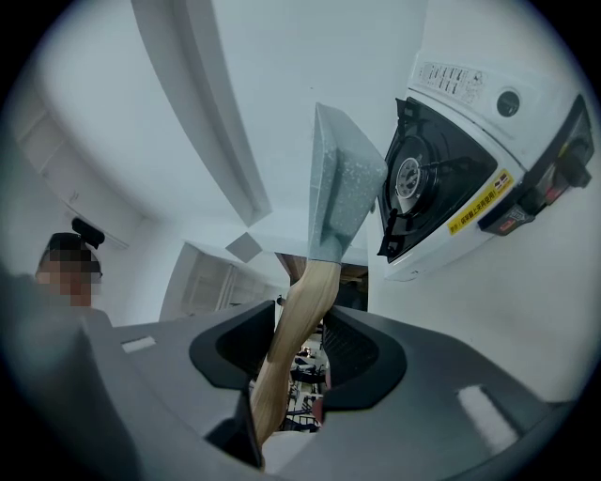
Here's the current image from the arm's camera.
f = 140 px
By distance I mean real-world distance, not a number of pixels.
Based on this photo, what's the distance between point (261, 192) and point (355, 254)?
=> roughly 0.786 m
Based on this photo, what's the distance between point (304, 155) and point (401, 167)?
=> roughly 0.498 m
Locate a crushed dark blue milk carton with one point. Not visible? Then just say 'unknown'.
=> unknown
